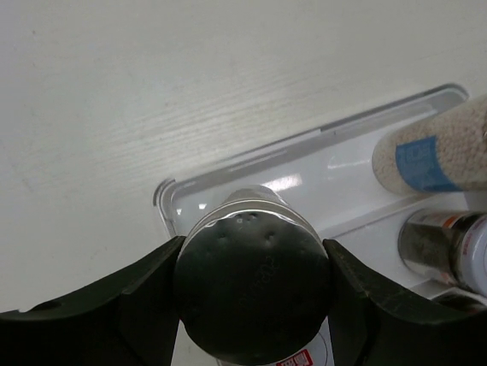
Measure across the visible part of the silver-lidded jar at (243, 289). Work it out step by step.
Physical size ~ 5.6 cm
Endpoints: (189, 334), (314, 232)
Size in the image = sqrt((314 - 189)**2 + (334 - 232)**2) = 161 px
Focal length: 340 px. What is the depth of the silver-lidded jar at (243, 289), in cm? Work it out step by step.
Distance = focal length * physical size / size in the image = 340 * 5.6 / 161 = 11.8 cm
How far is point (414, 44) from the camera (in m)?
0.313
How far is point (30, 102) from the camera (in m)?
0.275
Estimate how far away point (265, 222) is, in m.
0.113
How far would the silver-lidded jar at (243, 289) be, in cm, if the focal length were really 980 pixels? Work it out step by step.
Distance = focal length * physical size / size in the image = 980 * 5.6 / 161 = 34.1 cm
